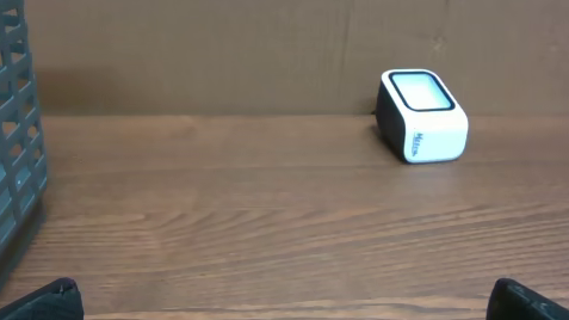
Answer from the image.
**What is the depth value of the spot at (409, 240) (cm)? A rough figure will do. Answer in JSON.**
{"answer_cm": 37}

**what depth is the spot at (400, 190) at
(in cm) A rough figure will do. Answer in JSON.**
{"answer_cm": 45}

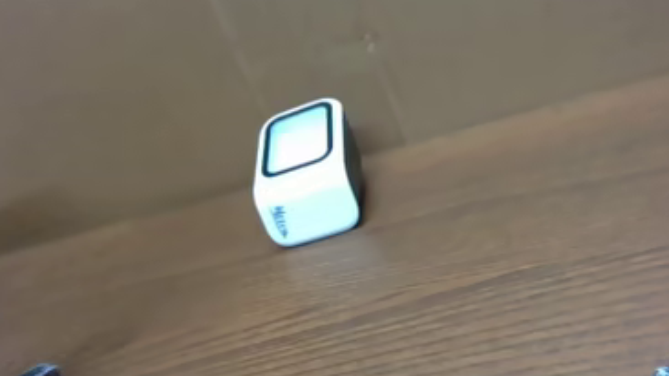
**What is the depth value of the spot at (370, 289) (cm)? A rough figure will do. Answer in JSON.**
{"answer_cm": 44}

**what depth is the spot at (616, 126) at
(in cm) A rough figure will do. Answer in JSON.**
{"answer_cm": 50}

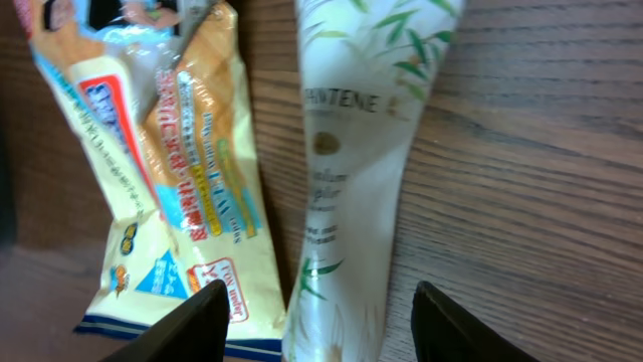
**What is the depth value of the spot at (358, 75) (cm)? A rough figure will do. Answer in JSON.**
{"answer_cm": 11}

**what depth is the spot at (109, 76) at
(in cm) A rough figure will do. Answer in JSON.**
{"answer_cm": 14}

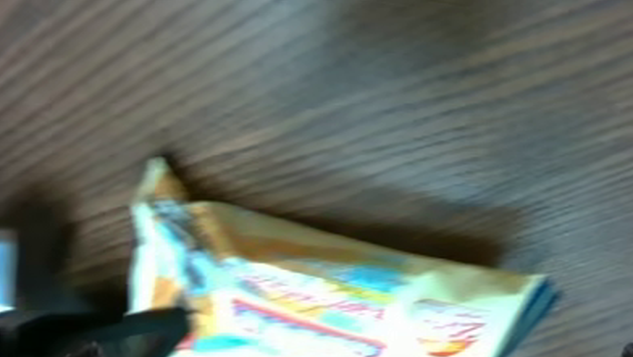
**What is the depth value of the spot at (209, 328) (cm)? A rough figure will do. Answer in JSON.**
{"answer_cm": 31}

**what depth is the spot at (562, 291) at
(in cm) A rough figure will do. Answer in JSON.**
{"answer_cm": 28}

